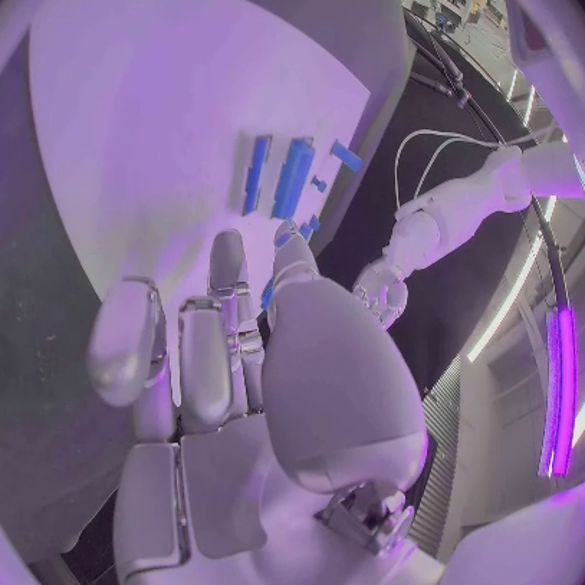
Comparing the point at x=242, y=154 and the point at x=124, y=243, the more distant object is the point at x=242, y=154.
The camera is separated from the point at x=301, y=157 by 14.5 cm.
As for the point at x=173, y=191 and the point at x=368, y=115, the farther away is the point at x=368, y=115.
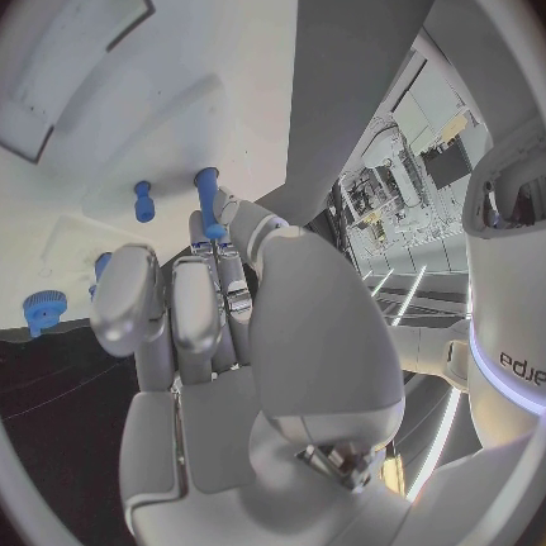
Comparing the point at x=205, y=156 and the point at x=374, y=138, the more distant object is the point at x=374, y=138.
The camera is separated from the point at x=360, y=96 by 13.4 cm.
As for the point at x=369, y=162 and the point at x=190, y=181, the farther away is the point at x=369, y=162.
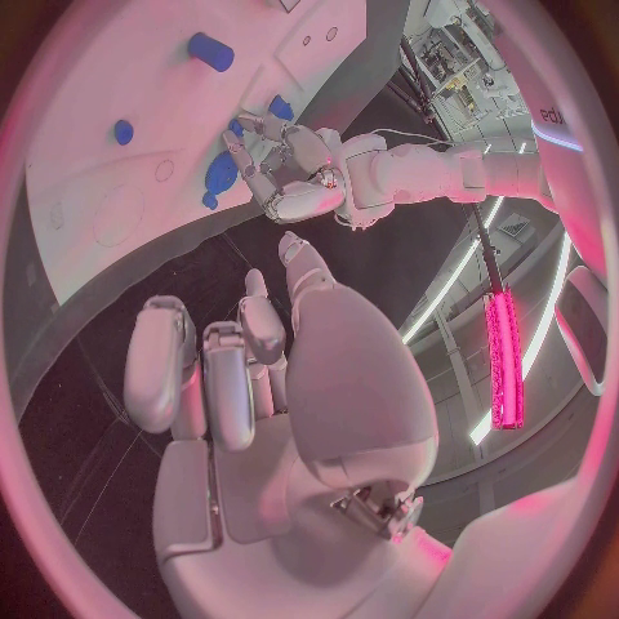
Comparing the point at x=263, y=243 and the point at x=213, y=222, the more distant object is the point at x=263, y=243.
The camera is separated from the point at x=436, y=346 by 215.4 cm.
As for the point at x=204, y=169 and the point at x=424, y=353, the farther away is the point at x=424, y=353.
